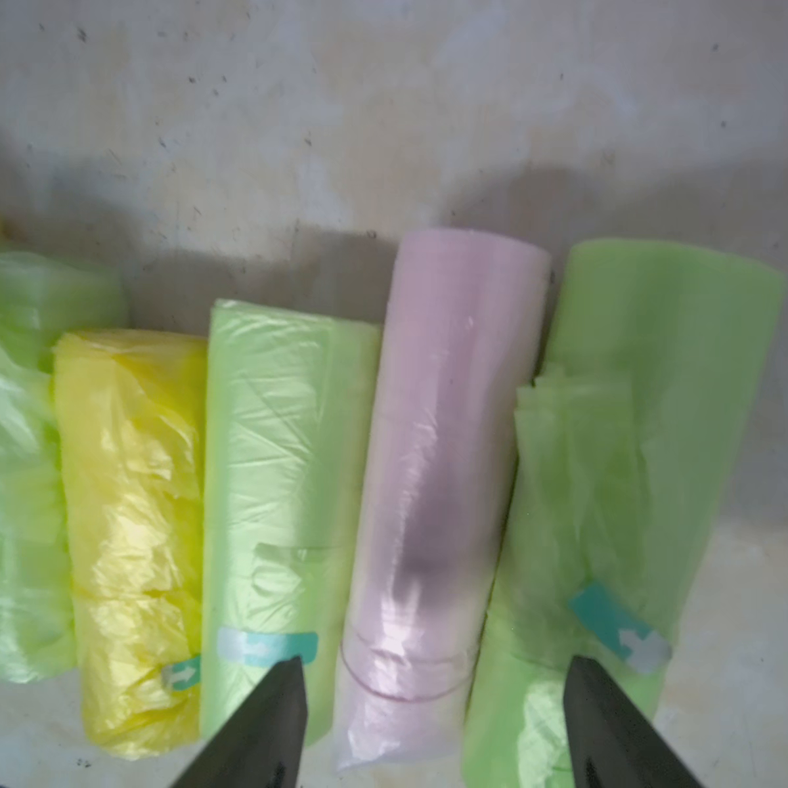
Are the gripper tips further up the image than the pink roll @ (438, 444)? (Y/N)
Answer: N
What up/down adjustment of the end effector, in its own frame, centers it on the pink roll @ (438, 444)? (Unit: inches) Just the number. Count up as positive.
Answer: 1.3
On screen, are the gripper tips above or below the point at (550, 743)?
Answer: above
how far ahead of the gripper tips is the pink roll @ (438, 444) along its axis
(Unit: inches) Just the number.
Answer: 1.4
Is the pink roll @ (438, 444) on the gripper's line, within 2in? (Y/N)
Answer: Y
